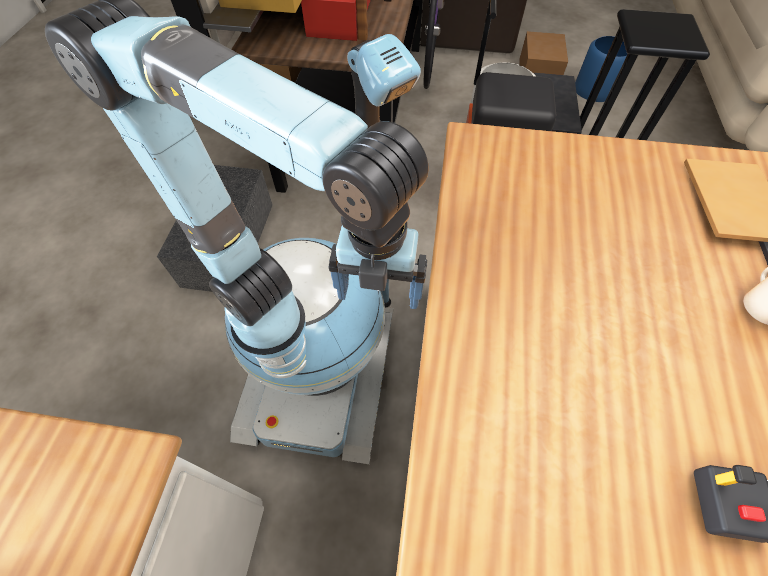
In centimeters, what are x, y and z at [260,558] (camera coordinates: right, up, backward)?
(-43.9, -96.2, -154.6)

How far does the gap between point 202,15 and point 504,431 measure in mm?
1750

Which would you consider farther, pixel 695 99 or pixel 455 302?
pixel 695 99

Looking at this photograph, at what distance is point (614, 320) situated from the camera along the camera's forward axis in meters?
1.005

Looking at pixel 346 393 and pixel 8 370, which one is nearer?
pixel 346 393

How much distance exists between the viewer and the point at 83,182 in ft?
8.318

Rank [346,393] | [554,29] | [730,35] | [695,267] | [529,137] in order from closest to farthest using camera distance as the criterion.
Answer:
1. [695,267]
2. [529,137]
3. [346,393]
4. [730,35]
5. [554,29]

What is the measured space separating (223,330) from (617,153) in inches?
67.98

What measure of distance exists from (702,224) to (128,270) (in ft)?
7.836

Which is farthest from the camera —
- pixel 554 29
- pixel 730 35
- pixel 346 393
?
pixel 554 29

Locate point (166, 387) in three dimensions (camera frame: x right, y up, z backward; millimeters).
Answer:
(-941, -430, -1880)

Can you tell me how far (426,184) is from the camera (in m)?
2.527

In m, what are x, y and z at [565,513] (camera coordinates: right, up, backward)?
(0.331, -0.412, -0.794)

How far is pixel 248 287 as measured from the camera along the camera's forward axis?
905 millimetres

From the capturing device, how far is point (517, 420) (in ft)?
2.897

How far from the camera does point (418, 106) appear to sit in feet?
9.553

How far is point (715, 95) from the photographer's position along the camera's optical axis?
2.404m

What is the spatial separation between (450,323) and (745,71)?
2243 millimetres

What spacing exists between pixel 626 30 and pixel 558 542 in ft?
7.359

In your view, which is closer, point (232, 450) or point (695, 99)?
point (232, 450)

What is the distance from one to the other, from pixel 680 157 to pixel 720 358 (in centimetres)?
65.8

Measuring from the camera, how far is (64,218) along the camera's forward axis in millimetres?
2389

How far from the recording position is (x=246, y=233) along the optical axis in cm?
85.6
